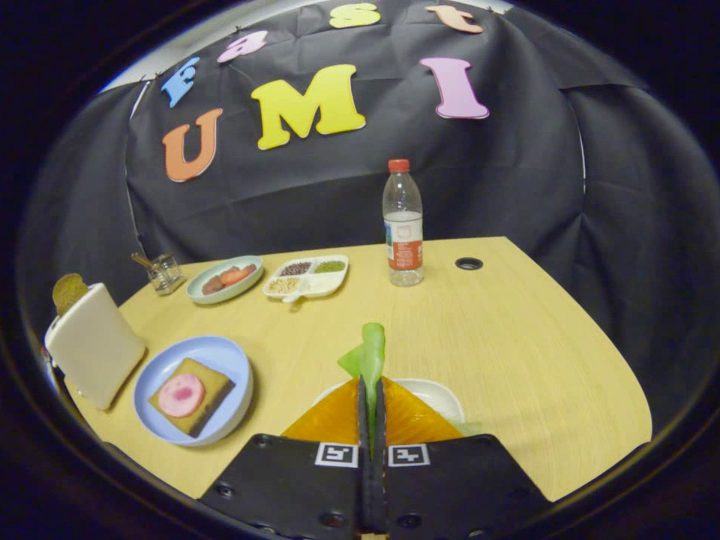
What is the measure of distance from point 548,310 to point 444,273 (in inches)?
8.40

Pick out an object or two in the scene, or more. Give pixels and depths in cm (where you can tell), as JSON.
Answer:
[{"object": "white tray", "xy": [439, 393], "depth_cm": 18.5}, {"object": "round pink slice", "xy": [181, 395]}]

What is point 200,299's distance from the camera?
42.1 cm

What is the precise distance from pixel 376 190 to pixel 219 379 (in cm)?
64.1

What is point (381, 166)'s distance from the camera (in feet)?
2.057

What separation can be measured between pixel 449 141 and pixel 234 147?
68.6 centimetres

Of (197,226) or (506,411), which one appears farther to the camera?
(197,226)

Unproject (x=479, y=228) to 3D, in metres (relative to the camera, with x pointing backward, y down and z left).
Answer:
(-0.675, -0.151, -0.368)

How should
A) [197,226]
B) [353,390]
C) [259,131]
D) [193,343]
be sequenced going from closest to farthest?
1. [353,390]
2. [193,343]
3. [259,131]
4. [197,226]

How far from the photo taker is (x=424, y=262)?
496mm

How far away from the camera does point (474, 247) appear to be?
54.6cm

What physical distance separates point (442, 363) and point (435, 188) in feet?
1.875

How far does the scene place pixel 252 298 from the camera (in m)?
0.445

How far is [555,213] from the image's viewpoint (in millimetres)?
560

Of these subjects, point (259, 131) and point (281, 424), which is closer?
point (281, 424)

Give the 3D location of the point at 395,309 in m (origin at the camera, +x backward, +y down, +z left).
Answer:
(-0.357, 0.068, -0.053)

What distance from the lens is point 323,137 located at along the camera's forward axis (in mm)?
606

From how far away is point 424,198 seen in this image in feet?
2.157
